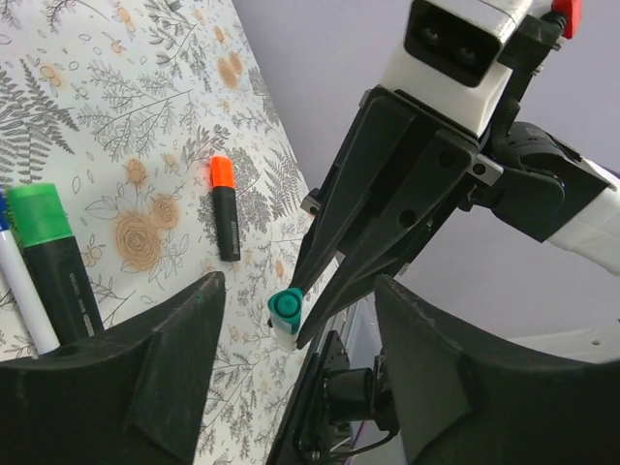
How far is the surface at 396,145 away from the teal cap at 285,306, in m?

0.099

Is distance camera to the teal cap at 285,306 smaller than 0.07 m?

No.

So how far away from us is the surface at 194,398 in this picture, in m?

0.111

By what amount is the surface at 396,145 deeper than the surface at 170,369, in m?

0.092

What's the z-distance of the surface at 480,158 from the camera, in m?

0.187

